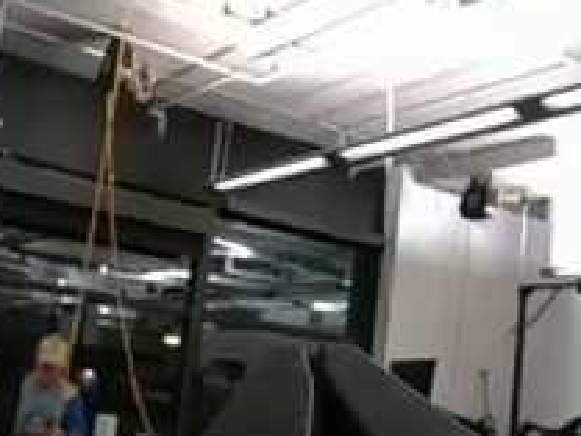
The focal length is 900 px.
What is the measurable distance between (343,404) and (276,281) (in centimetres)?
537.1

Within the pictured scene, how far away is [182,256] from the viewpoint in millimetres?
5143

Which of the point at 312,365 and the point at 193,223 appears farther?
the point at 193,223

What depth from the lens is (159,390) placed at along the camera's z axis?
4905 mm

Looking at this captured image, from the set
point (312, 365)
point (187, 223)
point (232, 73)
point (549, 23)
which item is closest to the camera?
point (312, 365)

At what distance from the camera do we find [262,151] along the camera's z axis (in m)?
5.52

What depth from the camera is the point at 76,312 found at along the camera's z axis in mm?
4741

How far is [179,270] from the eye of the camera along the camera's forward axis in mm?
5114

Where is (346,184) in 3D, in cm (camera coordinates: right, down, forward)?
(34.3, -21.0, 578.7)

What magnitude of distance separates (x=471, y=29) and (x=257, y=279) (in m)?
2.08

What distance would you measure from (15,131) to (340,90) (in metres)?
1.75

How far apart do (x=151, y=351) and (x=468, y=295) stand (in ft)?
6.35

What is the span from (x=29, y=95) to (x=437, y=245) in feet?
8.36

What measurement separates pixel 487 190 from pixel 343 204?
2.904ft

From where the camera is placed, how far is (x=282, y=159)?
5544mm

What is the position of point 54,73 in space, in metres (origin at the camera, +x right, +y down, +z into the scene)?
(-1.316, -0.801, 4.971)

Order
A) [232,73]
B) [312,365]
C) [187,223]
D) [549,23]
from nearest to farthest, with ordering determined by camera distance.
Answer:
[312,365] → [549,23] → [232,73] → [187,223]

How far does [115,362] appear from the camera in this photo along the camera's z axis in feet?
15.77

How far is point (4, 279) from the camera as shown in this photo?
4.59 meters

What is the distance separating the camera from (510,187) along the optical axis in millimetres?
5537

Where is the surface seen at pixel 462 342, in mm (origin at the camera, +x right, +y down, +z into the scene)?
(1011, 741, 5402)

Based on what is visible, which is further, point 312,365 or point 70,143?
point 70,143

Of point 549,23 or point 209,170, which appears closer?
point 549,23
